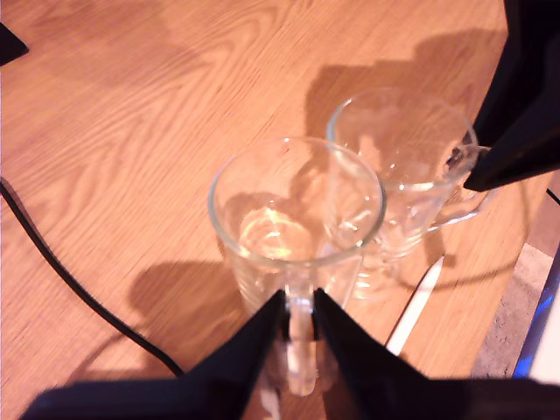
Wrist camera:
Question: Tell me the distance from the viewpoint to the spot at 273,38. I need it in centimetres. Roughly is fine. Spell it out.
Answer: Thirty-seven centimetres

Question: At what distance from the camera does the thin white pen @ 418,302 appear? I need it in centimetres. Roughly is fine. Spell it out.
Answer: Twenty-five centimetres

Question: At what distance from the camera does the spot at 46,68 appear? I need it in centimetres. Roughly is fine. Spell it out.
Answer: Thirty-three centimetres

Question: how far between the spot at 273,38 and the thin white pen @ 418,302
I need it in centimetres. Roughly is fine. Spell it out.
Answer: Twenty-seven centimetres

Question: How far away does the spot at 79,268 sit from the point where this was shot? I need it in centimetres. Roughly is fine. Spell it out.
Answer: Twenty-five centimetres

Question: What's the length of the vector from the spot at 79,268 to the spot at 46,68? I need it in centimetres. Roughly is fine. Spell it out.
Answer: Nineteen centimetres

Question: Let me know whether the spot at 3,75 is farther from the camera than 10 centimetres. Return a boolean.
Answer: True

